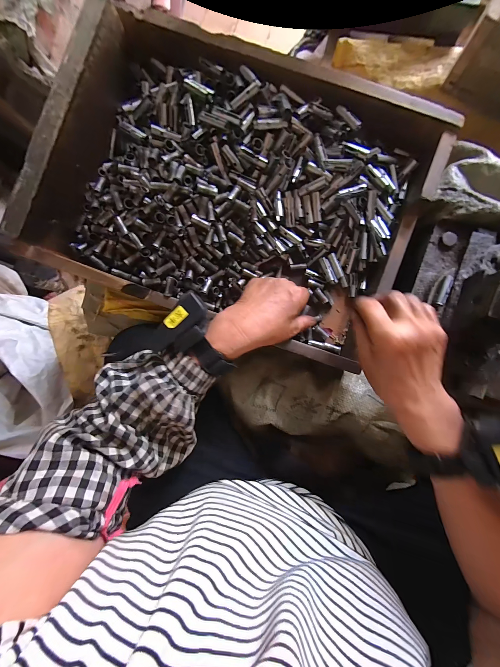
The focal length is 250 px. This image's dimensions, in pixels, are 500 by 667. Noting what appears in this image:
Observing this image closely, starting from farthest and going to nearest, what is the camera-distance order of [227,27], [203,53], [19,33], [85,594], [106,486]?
[227,27] → [19,33] → [203,53] → [106,486] → [85,594]

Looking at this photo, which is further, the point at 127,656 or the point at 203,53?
the point at 203,53

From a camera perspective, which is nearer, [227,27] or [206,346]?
[206,346]

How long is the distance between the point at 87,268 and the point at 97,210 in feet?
0.282

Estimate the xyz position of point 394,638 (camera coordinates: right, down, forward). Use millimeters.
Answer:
(115, 239, 198)

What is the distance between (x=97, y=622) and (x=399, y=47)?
77.5 centimetres

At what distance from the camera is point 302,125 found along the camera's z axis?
0.309 m

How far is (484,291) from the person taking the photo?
0.888 ft

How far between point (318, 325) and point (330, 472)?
51.1 centimetres

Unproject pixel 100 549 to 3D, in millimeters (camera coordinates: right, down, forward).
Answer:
(-124, 179, 217)

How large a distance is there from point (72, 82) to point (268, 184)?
0.807 feet

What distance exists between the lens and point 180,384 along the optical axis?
274 millimetres

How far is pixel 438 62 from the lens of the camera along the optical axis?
384 millimetres

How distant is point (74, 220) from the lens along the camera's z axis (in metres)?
0.352

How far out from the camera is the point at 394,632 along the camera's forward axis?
0.662ft

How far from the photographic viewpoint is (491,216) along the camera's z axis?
30.4cm

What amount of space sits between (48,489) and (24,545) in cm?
3.7

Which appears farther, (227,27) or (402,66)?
(227,27)

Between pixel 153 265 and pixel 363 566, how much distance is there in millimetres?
415

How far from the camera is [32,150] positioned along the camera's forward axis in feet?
0.941

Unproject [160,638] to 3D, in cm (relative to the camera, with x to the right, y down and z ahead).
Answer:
(-5.5, 18.8, 16.1)

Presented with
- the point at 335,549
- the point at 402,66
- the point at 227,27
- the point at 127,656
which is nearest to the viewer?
the point at 127,656

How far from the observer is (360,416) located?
35.6cm
